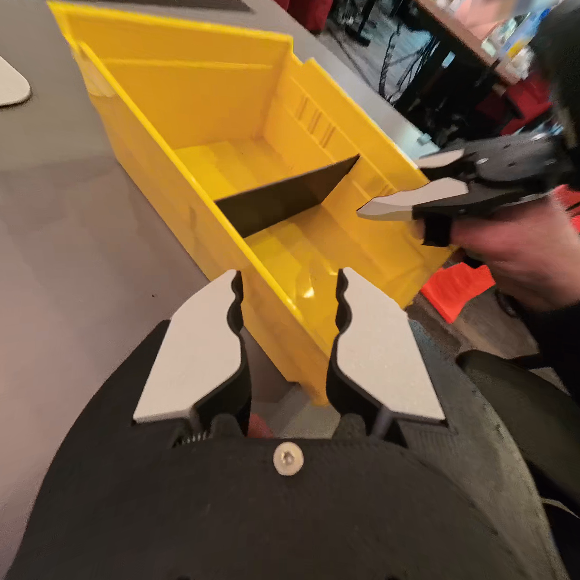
Prompt: Distance of point x=524, y=161 from the lens?
Response: 18.6 cm.

Prompt: Give an estimate of the distance between the black divider located at x=282, y=200 and point x=169, y=351.
Response: 18.7 cm.

Prompt: How much distance separates the camera from the black divider located at x=282, y=200?
Response: 23.0 cm.

Prompt: what is distance of the long yellow plastic bin located at x=200, y=103 to the camera
Response: 24.3 cm.

Prompt: Say how far the grey tabletop located at x=62, y=282 is from the long yellow plastic bin located at x=200, y=103.
Response: 20.7 cm.

Prompt: What's the front-to-back distance from the grey tabletop located at x=62, y=282 to point x=309, y=205, relative to the camera?
Response: 11.9 cm.

Prompt: Depth to point x=126, y=409, please.
Response: 6.2 cm.

Prompt: From where this photo was taken, how far away is point x=492, y=39?
Response: 119.3 cm.

